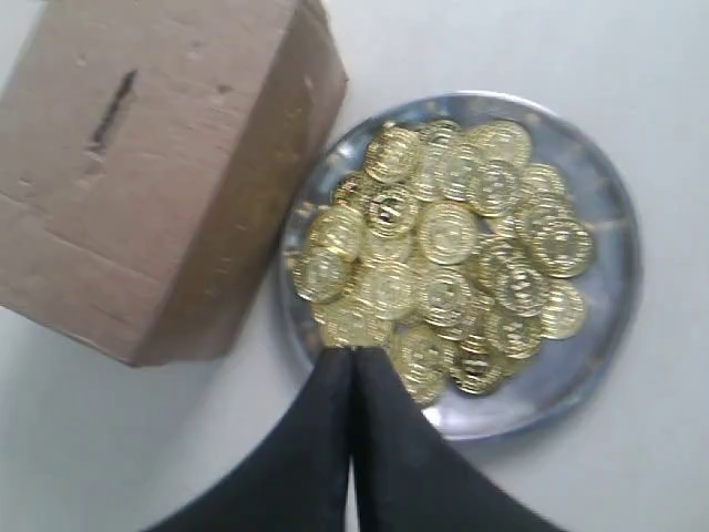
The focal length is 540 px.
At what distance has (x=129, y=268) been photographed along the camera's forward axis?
0.25 meters

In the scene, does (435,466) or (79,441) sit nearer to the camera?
(435,466)

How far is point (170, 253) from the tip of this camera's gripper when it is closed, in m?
0.15

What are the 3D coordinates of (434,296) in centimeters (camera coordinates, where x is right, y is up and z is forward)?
(4.7, -3.2, 31.3)

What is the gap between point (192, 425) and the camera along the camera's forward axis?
339mm

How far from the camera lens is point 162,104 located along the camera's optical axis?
25.7 centimetres

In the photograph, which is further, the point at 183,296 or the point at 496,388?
the point at 496,388

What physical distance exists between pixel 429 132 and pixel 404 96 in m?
0.03

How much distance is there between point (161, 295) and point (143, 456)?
0.15 metres

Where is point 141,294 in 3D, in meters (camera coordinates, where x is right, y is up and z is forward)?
(-0.094, -0.023, 0.244)

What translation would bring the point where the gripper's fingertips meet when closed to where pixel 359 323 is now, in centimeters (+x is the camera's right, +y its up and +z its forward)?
(0.2, -1.6, 19.9)

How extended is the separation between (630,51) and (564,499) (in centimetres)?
25.4

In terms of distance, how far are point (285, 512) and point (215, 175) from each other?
0.20 meters

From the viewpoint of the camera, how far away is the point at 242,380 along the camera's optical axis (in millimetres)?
337

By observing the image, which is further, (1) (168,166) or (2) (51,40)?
(2) (51,40)

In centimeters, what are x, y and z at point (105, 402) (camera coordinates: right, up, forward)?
(-15.7, -10.3, 35.1)

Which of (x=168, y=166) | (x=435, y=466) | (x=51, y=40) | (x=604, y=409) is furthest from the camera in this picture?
(x=604, y=409)

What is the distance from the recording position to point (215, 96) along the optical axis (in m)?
0.25

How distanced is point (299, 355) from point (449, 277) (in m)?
0.10

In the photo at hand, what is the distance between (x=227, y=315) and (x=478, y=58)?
21.5 cm

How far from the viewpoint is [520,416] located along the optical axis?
298mm

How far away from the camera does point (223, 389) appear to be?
0.34 meters

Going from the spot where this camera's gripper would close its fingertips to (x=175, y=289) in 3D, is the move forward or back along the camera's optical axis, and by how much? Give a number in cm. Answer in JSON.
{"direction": "forward", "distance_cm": 12.5}

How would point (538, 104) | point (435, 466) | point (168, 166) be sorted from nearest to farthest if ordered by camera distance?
point (435, 466)
point (168, 166)
point (538, 104)

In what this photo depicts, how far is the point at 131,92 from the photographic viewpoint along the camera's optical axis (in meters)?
0.26

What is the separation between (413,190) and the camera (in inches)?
12.90

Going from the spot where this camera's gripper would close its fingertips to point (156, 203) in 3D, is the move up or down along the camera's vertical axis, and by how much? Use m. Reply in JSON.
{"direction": "up", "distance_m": 0.049}
